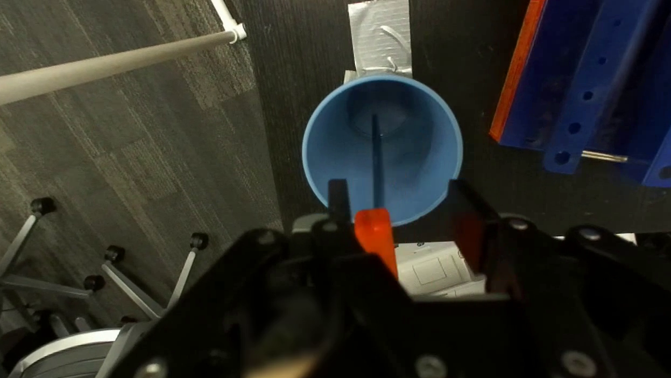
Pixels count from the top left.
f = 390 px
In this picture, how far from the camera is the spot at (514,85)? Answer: The spot at (514,85) has a depth from the camera of 10.5 inches.
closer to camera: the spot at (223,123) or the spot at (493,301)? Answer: Looking at the spot at (223,123) and the spot at (493,301), the camera sits closer to the spot at (493,301).
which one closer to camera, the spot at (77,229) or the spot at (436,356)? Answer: Of the two, the spot at (77,229) and the spot at (436,356), the one nearest the camera is the spot at (436,356).
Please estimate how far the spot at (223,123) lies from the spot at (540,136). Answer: The real-world distance between the spot at (223,123) and the spot at (540,136) is approximately 39.5 inches.
